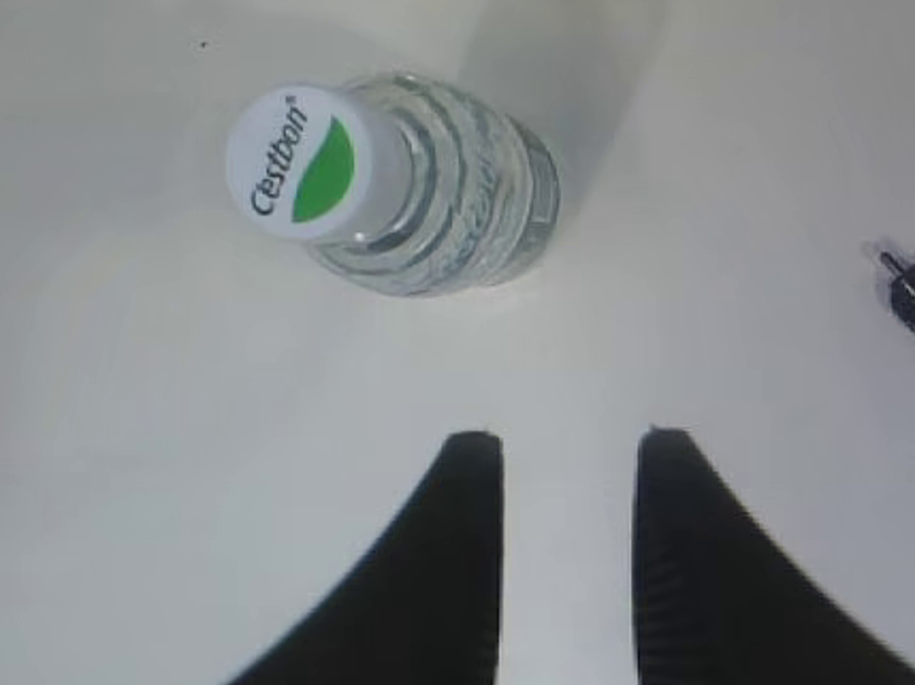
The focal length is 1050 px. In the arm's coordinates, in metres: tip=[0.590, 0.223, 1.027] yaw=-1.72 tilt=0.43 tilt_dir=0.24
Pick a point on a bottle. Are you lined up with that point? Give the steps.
Bottle: at (408, 193)
Spot straight below the gripper: (680, 344)
Gap right in the picture ~ -0.049 m
Gap up in the picture ~ 0.043 m
Picture right, in the arm's axes = (cos(yaw), sin(yaw)) = (cos(-1.72), sin(-1.72)) = (-0.149, -0.989)
Picture up, in the arm's axes = (-sin(yaw), cos(yaw)) = (0.989, -0.149)
Move = gap right * picture right + gap up * picture up = -0.049 * (-0.149, -0.989) + 0.043 * (0.989, -0.149) = (0.050, 0.042) m
Target = tip + move = (0.590, 0.223) + (0.050, 0.042) = (0.640, 0.265) m
Length of the move = sqrt(0.050**2 + 0.042**2) = 0.065 m
Lined up (within 0.02 m)? 0.065 >= 0.02, so no
